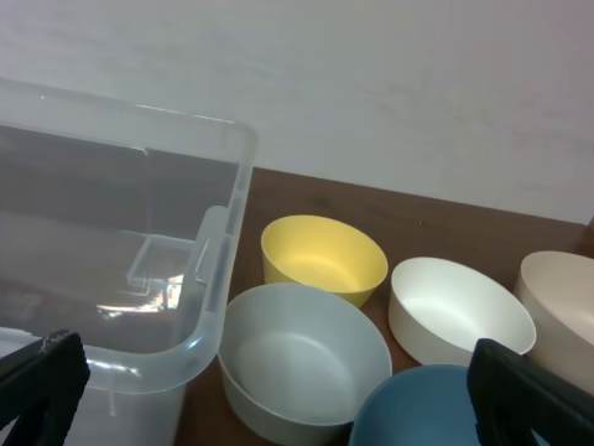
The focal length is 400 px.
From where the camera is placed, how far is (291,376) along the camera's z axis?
11.55 inches

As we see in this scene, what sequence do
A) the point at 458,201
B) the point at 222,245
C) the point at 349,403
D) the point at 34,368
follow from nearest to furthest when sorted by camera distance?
1. the point at 34,368
2. the point at 222,245
3. the point at 349,403
4. the point at 458,201

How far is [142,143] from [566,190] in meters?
0.621

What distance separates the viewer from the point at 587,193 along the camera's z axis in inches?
25.25

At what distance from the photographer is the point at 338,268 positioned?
0.417 m

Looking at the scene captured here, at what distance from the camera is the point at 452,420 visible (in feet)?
0.840

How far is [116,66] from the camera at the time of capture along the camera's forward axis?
51.0 centimetres

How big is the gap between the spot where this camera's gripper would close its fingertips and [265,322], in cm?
22.5

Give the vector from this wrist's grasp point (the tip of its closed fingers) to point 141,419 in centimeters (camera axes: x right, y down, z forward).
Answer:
(-6.2, 5.2, 7.8)

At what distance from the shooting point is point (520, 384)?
78 mm

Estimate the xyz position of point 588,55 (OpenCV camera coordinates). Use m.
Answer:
(0.380, -0.219, 0.545)

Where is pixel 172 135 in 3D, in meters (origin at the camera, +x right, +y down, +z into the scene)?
(-0.107, -0.075, 0.339)

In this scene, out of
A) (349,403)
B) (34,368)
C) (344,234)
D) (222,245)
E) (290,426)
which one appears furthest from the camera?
(344,234)

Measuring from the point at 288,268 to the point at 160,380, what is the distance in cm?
27.1

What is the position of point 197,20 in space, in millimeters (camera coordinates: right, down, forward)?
(-124, -251, 488)

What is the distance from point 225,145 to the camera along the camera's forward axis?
345 millimetres

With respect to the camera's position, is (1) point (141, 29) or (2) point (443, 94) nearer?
(1) point (141, 29)

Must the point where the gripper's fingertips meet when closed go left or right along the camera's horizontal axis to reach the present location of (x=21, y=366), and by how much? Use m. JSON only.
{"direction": "left", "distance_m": 0.044}

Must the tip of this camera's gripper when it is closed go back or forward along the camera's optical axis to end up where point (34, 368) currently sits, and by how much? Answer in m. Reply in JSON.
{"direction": "back", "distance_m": 0.021}

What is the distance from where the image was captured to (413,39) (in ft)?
1.706

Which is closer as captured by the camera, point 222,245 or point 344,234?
point 222,245

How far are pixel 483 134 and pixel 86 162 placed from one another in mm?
518

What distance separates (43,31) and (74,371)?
0.555 meters

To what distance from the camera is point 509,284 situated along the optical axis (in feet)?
1.524

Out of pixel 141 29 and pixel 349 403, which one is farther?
pixel 141 29

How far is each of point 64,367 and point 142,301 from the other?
248 millimetres

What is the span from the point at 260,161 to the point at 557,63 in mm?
417
